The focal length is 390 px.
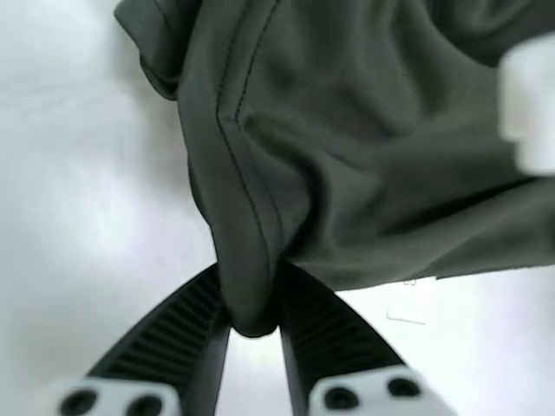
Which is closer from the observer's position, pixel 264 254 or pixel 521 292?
pixel 264 254

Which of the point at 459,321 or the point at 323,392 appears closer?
the point at 323,392

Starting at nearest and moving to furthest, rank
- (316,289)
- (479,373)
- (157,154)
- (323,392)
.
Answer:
(323,392) < (316,289) < (157,154) < (479,373)

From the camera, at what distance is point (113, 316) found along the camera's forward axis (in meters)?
0.187

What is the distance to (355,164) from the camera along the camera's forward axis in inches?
5.88

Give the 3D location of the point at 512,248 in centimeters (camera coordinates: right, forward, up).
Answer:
(9.9, 16.5, -1.7)

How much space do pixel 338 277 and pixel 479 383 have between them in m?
0.116

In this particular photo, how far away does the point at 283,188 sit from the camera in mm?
143

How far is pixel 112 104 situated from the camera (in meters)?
0.143

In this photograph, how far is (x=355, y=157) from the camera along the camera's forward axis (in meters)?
0.149

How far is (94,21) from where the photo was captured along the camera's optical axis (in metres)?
0.131

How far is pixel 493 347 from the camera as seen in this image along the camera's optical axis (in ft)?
0.647

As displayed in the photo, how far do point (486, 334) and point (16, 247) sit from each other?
222mm

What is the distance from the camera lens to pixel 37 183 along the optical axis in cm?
15.7

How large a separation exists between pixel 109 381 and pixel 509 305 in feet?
0.590

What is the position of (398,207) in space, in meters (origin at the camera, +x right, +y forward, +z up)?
(0.049, 0.157, 0.000)

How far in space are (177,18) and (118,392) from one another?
10.6 cm

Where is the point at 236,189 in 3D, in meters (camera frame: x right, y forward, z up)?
(-0.013, 0.124, 0.006)

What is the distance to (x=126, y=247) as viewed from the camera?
0.170 metres

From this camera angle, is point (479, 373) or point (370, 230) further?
point (479, 373)

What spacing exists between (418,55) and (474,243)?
0.265 feet

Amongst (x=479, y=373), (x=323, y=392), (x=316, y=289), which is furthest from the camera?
(x=479, y=373)

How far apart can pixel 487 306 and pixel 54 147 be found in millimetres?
200
